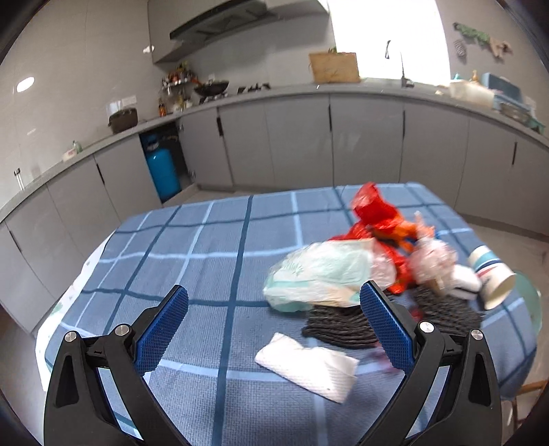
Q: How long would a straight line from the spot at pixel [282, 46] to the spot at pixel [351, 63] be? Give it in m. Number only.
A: 0.64
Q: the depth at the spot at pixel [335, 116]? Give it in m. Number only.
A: 1.07
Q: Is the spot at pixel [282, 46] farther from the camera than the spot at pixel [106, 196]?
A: Yes.
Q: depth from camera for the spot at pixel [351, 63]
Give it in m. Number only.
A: 1.09
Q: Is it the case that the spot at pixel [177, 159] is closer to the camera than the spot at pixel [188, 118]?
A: No.
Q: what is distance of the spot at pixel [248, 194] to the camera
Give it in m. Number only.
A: 1.69
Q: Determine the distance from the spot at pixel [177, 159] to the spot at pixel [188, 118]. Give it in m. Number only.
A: 0.49
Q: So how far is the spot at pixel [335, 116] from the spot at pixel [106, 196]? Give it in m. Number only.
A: 1.55
